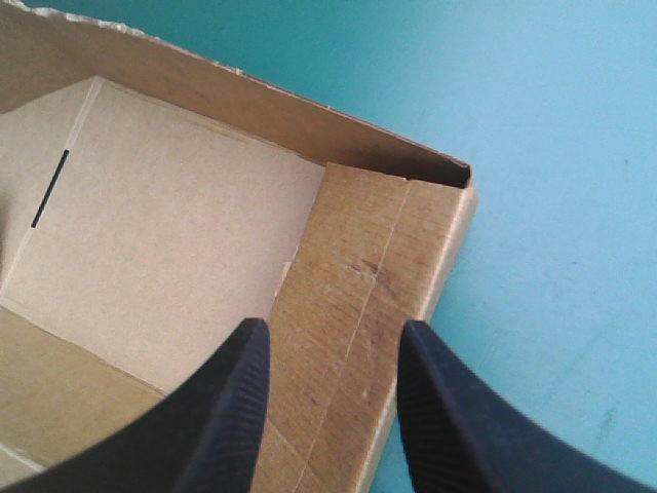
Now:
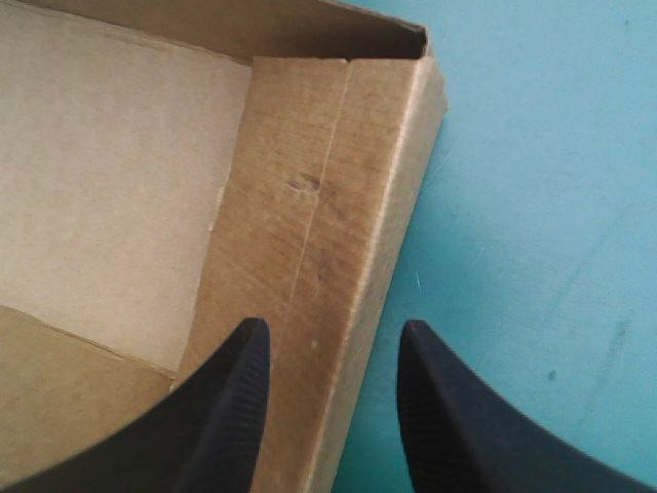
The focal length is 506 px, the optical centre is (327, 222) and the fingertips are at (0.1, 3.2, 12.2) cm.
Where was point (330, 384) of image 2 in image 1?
[376, 426]
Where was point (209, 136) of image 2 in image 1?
[272, 215]
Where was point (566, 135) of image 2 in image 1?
[570, 247]
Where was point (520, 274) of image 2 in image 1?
[526, 361]
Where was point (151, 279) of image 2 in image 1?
[206, 332]
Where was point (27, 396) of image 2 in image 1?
[98, 423]
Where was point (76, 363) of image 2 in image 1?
[134, 400]
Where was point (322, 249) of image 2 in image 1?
[377, 320]
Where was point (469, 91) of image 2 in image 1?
[492, 203]
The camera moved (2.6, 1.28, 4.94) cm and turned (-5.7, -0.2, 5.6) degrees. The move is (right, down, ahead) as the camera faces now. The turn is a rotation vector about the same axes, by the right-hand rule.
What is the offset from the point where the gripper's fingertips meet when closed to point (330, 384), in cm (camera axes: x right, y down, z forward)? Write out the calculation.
In image 1: (376, 426)
Lens distortion: small
Corrected for the turn = (376, 426) rotated by (5.7, 0.2, -5.6) degrees = (393, 364)
Shift in x = 393 − 330 = 63 px
Pixels from centre = 393 − 327 = 66 px
Depth = (focal length × move right − pixels from centre × move ahead) ÷ shift = (506 × 2.6 − 66 × 4.94) ÷ 63 = (1315.6 − 326.04) ÷ 63 = 989.56 ÷ 63 = 15.7 cm
Right of the camera = (x − centre x) × depth ÷ focal length = (330 − 327) × 15.7 ÷ 506 = 0.1 cm
Down from the camera = (y − centre y) × depth ÷ focal length = (384 − 222) × 15.7 ÷ 506 = 5.0 cm
Offset = (right, down, depth) − fingertips = (0.1, 5.0, 15.7) − (0.1, 3.2, 12.2) = (0.0, 1.8, 3.5) cm
Would closing now pinch that exact spot? no
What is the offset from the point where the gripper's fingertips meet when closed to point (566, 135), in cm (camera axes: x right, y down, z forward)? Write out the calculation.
In image 1: (570, 247)
Lens distortion: small
Corrected for the turn = (570, 247) rotated by (5.7, 0.2, -5.6) degrees = (572, 173)
Shift in y = 173 − 135 = 38 px
Pixels from centre = 173 − 222 = -49 px
Depth = (focal length × move down − pixels from centre × move ahead) ÷ shift = (506 × 1.28 − (-49) × 4.94) ÷ 38 = (647.68 − (-242.06)) ÷ 38 = 889.74 ÷ 38 = 23.4 cm
Right of the camera ≈ 10.9 cm
Down from the camera ≈ -4.0 cm
Offset = (right, down, depth) − fingertips = (10.9, -4.0, 23.4) − (0.1, 3.2, 12.2) = (10.8, -7.2, 11.2) cm
Would closing now pinch that exact spot? no
